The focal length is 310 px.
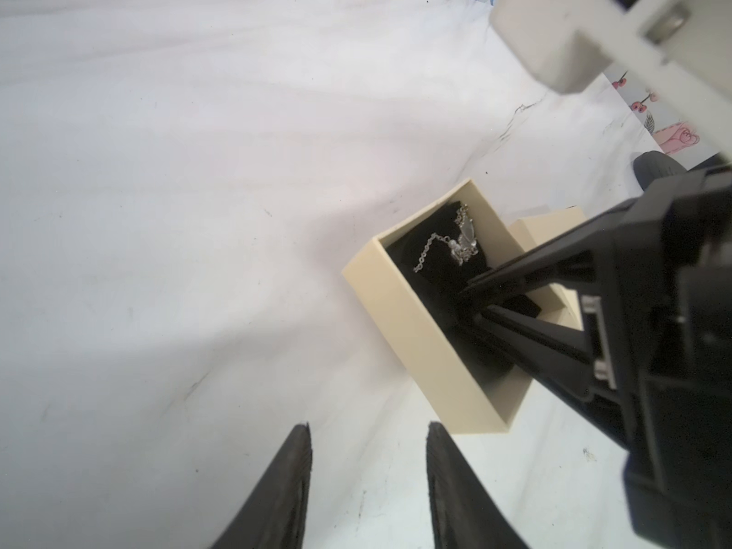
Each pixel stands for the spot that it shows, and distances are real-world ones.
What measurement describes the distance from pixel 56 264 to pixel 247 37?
0.691 feet

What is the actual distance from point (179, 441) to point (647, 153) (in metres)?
0.587

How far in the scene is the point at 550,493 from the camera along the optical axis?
181mm

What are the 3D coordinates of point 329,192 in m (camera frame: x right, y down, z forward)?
(-0.025, -0.053, 0.213)

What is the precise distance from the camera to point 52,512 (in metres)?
0.113

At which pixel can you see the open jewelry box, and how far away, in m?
(415, 332), 0.131 m

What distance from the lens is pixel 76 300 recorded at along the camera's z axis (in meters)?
0.140

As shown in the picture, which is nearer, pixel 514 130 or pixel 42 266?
pixel 42 266

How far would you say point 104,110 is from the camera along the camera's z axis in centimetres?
18.1

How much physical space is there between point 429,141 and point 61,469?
0.967 feet

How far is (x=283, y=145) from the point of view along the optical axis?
0.710 ft

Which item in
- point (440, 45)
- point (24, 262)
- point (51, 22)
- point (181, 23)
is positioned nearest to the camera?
point (24, 262)

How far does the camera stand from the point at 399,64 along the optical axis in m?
0.310

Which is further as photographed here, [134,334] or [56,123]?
[56,123]

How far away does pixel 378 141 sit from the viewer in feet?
0.825

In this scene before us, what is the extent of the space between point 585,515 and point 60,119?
368mm

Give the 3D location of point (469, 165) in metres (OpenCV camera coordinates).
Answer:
(0.096, -0.094, 0.281)

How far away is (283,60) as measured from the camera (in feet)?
0.828
